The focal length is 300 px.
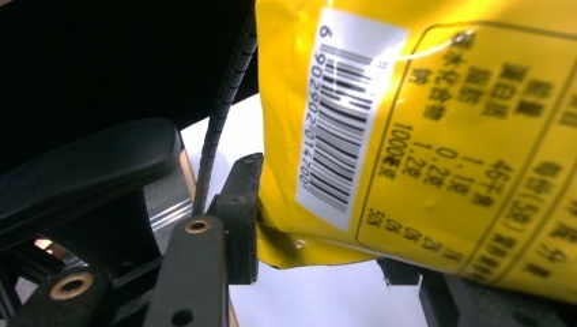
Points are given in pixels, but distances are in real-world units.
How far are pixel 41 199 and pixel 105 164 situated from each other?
0.171 ft

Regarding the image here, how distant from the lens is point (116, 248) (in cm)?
31.0

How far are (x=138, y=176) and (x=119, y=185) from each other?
0.059ft

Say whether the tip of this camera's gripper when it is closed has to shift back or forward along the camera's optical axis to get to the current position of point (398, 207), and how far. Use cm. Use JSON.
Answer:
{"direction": "back", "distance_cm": 5.7}

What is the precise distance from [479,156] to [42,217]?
0.30 meters

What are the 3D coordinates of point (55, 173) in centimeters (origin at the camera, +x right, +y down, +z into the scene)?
(-20.2, 0.9, 25.4)

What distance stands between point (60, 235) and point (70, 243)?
1.5 centimetres

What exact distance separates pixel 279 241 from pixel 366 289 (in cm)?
13.3

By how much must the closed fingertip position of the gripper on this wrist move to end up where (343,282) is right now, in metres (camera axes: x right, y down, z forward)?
(0.029, 0.074, 0.087)

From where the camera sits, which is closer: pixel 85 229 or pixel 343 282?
pixel 343 282

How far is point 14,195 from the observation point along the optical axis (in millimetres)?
244

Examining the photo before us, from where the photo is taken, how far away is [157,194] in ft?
4.22

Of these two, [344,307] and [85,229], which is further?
[85,229]

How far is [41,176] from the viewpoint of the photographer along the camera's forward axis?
10.06 inches

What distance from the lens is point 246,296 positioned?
0.21m

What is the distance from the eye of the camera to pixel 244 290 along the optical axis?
0.21 meters

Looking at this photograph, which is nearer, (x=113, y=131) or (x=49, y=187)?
(x=49, y=187)

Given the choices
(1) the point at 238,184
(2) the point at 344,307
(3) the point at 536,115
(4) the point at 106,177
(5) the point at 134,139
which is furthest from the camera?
(5) the point at 134,139

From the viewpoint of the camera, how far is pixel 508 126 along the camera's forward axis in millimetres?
43

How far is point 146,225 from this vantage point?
1.031 feet

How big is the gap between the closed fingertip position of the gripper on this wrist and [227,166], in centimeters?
21.7

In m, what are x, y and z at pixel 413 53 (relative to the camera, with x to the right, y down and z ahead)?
(0.019, -0.017, 0.045)

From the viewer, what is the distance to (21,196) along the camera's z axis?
241 mm

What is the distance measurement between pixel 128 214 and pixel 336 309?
0.22 metres

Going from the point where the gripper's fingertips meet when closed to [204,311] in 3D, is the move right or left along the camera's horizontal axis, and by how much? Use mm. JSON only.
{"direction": "left", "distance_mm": 24}

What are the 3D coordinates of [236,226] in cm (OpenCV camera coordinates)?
(-1.4, 1.7, 8.1)

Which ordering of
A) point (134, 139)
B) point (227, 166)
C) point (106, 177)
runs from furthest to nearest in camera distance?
point (227, 166), point (134, 139), point (106, 177)
